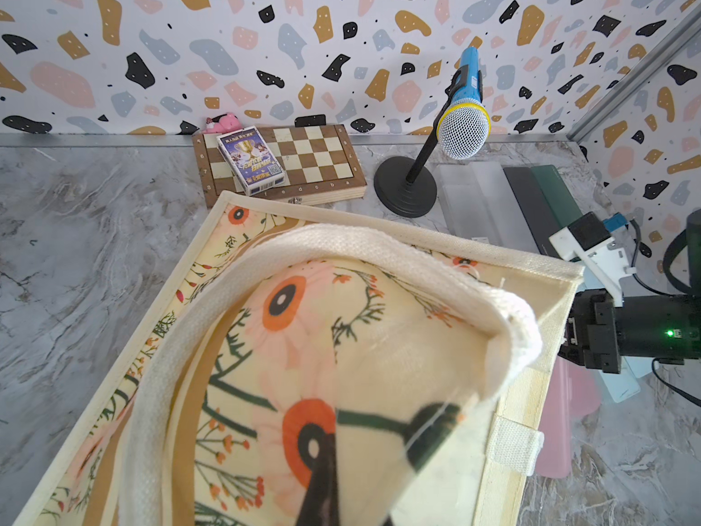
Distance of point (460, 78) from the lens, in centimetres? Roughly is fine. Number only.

36

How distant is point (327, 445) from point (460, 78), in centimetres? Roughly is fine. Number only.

39

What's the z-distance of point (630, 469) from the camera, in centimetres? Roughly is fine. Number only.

44

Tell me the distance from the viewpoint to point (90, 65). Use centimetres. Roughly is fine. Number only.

39

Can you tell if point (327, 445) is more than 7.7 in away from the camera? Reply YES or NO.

NO

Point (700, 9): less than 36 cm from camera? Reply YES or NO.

NO

